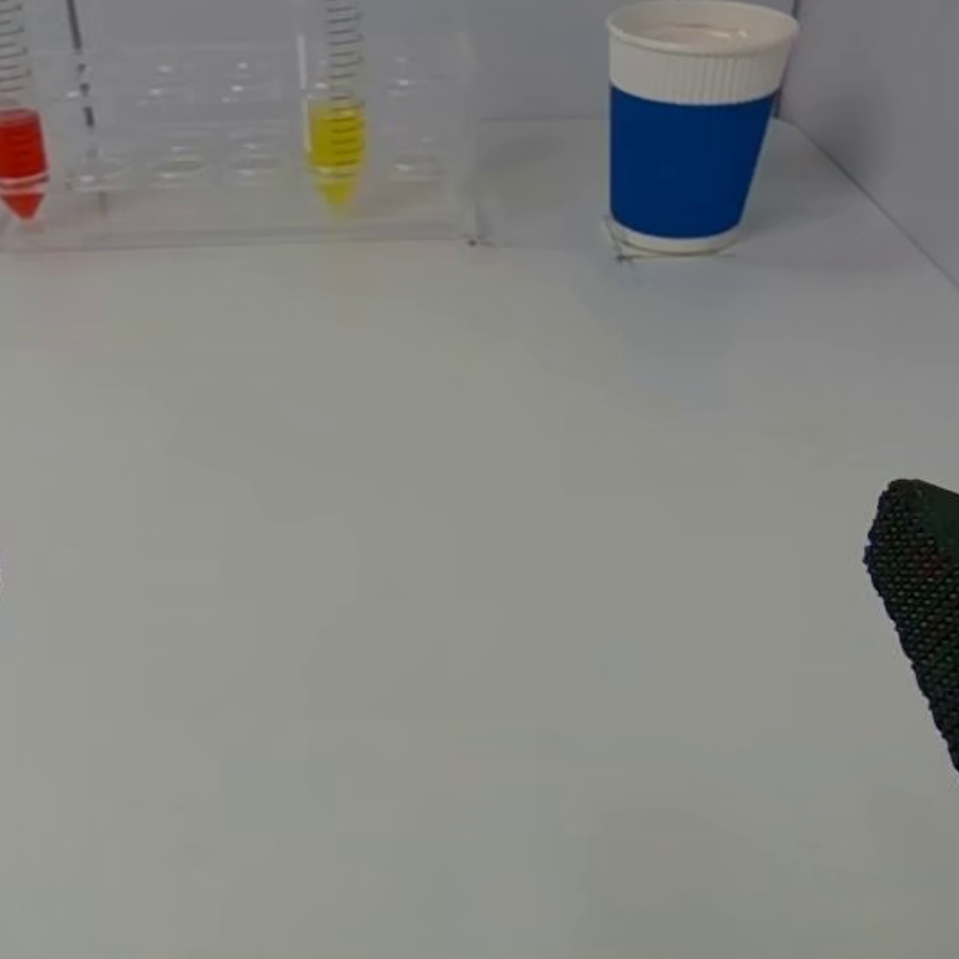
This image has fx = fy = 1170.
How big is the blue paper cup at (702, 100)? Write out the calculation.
Actual span ≈ 11.0 cm
Edges: (702, 0), (702, 251)
Span in the image = 251 − 0 = 251 px
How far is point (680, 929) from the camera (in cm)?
24.8
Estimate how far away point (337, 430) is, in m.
0.411
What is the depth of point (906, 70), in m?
0.523
